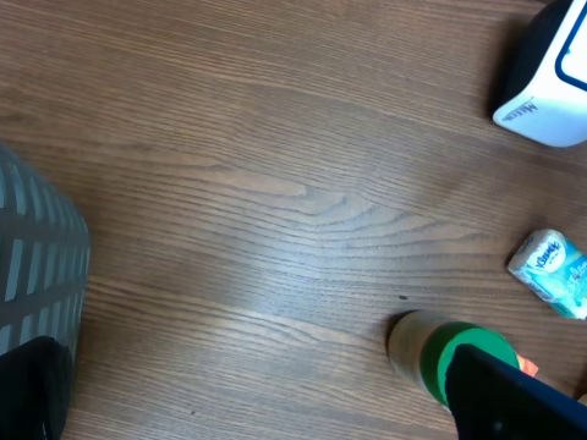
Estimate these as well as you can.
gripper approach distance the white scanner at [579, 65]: 0.29 m
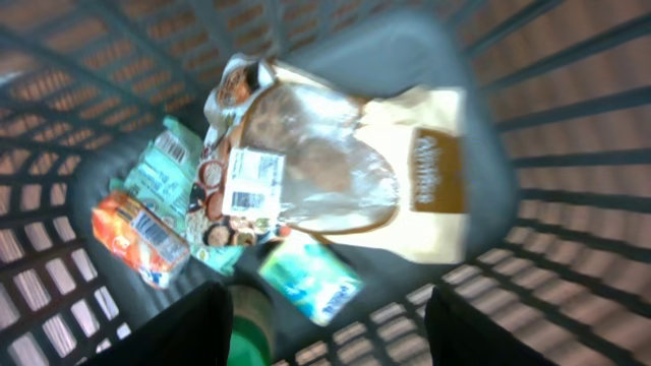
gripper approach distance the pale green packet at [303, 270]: 0.15 m
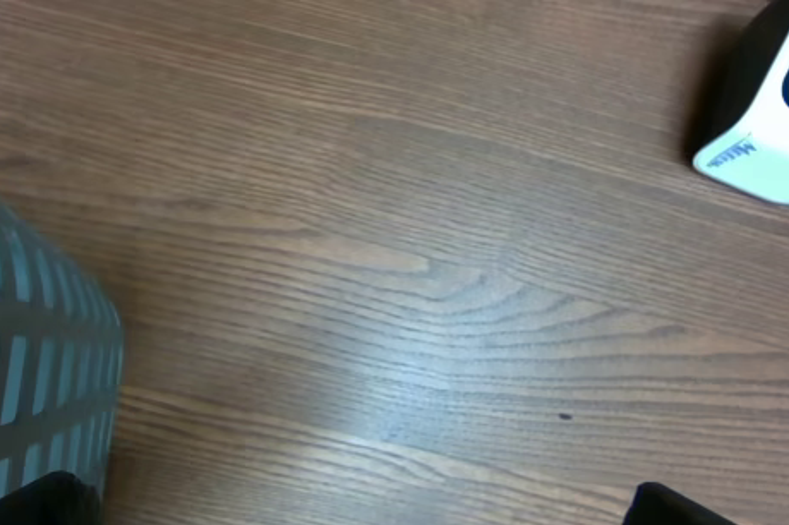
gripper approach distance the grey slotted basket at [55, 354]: 0.11 m
